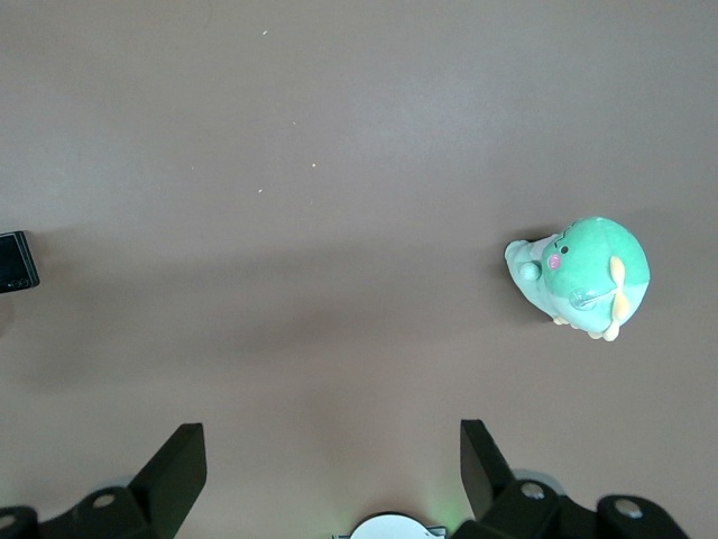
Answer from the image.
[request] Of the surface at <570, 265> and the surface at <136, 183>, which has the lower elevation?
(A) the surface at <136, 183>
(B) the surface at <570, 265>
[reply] A
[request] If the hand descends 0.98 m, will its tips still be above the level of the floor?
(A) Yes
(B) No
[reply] B
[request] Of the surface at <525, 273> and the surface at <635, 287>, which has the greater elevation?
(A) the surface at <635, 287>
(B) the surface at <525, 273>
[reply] A
